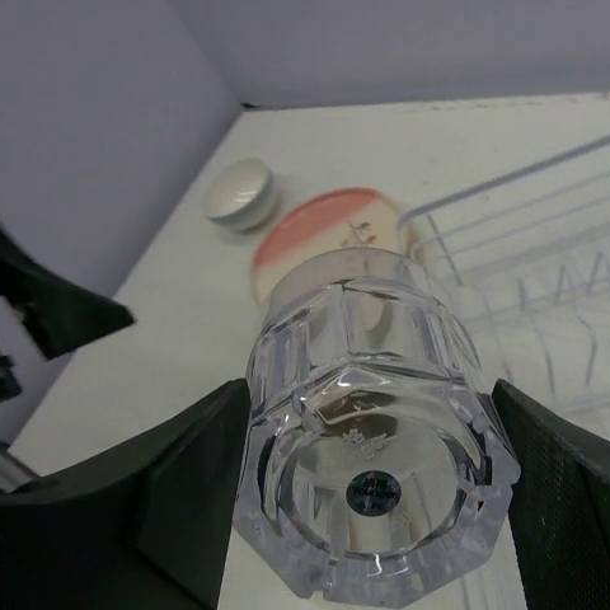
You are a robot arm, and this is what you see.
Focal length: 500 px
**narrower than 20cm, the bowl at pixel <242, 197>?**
yes

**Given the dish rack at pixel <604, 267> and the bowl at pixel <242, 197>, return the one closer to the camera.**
the dish rack

